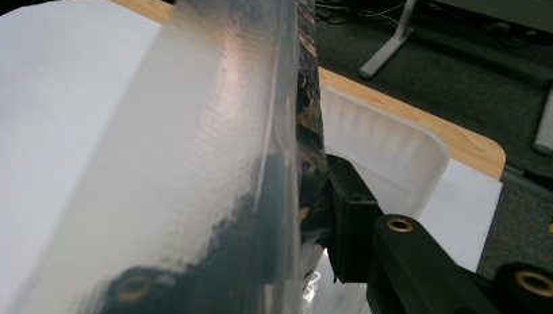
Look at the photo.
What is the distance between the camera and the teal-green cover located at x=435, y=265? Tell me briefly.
I can't see the teal-green cover here.
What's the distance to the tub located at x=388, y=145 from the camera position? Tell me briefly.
26.2 cm.
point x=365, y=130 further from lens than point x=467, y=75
no
